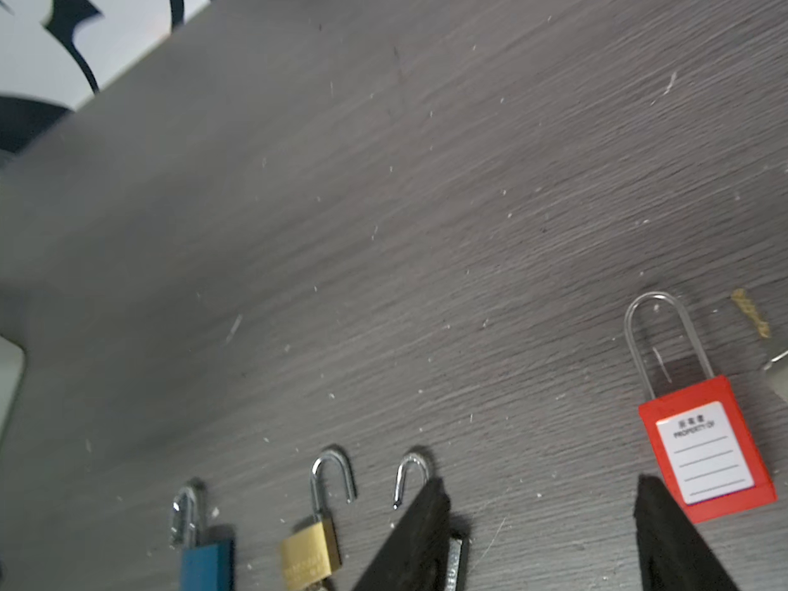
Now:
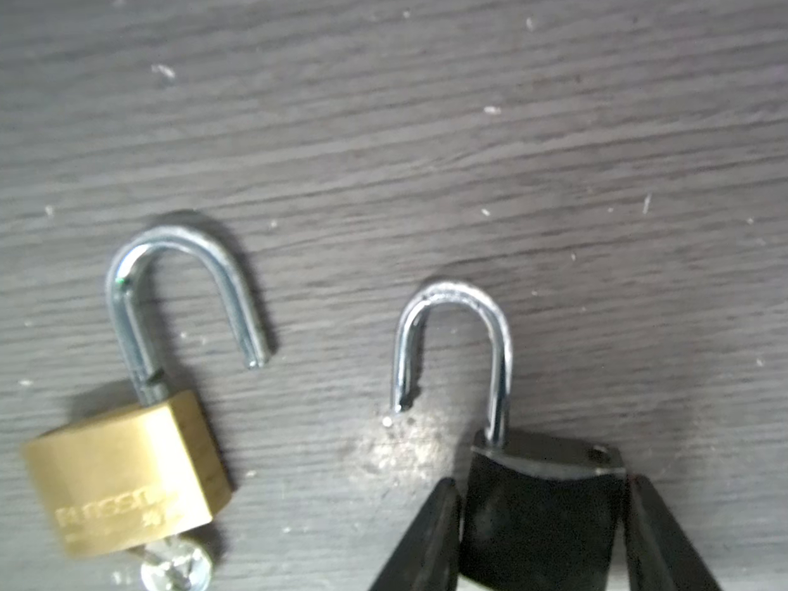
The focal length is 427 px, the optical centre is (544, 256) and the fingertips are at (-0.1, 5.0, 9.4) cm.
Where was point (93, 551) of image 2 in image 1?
[293, 589]
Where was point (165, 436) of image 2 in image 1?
[319, 535]
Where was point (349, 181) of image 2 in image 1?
[380, 425]
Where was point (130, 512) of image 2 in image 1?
[306, 569]
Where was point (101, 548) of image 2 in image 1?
[296, 587]
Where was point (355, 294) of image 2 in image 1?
[382, 469]
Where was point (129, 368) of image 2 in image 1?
[312, 509]
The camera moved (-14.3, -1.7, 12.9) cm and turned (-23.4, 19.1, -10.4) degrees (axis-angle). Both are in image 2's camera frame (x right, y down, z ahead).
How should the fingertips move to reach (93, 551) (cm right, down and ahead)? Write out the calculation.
In image 1: (293, 589)
Lens distortion: small, but non-square pixels can throw off triangulation
Estimated depth ≈ 9.3 cm
Right of the camera ≈ -9.9 cm
Down from the camera ≈ 6.1 cm
Offset = (right, down, depth) − fingertips = (-9.9, 6.1, 9.3) − (-0.1, 5.0, 9.4) = (-9.8, 1.1, -0.1) cm
Between the fingers? no
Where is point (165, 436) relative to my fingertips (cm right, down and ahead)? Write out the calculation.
In image 1: (319, 535)
Lens distortion: small, but non-square pixels can throw off triangulation
Estimated depth ≈ 9.1 cm
Right of the camera ≈ -8.1 cm
Down from the camera ≈ 3.6 cm
Offset = (right, down, depth) − fingertips = (-8.1, 3.6, 9.1) − (-0.1, 5.0, 9.4) = (-8.0, -1.4, -0.3) cm
Between the fingers? no
